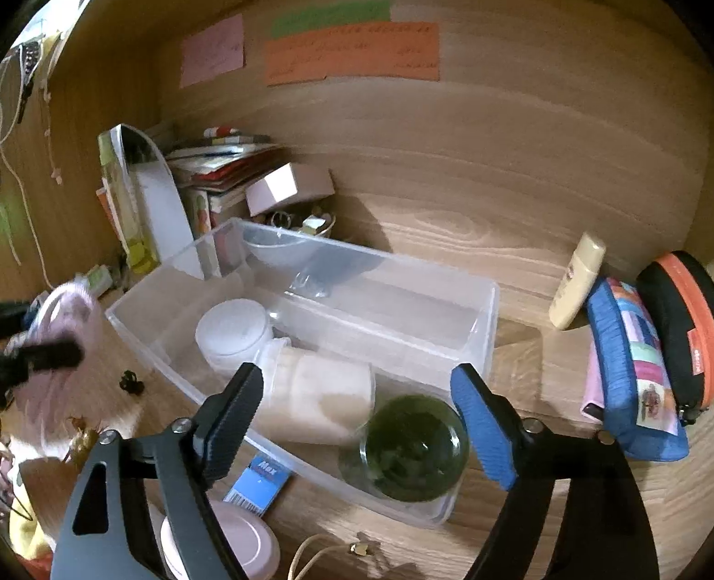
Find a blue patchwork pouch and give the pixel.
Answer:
(631,371)

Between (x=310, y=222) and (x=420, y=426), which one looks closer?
(x=420, y=426)

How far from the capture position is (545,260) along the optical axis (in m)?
0.26

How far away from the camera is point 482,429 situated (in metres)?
0.08

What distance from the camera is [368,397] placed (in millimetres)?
141

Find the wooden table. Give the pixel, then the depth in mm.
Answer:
(520, 348), 229 mm

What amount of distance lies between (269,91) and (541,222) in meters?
0.34

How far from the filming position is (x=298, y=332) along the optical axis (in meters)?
0.25

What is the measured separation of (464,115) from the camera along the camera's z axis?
0.22m

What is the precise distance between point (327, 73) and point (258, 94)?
3.96 inches

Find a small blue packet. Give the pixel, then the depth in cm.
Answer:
[261, 483], 14.0 cm

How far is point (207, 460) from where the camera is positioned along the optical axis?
5.9 cm

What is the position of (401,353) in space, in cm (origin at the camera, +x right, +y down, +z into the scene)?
(3.8, 5.3, 23.3)

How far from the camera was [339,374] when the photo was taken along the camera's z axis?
0.481 feet

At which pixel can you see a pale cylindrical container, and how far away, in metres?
[314, 398], 0.136 metres

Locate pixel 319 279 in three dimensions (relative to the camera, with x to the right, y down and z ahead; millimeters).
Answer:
(-35, -10, 263)

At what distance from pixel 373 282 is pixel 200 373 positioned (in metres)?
0.17

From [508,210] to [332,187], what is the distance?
197mm

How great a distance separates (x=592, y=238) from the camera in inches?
7.39

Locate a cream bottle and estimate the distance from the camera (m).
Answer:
(575,281), 0.208 m

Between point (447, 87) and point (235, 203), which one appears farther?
point (235, 203)

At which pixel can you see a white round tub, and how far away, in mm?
(233, 332), 205 mm

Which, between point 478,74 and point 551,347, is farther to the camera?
point 551,347
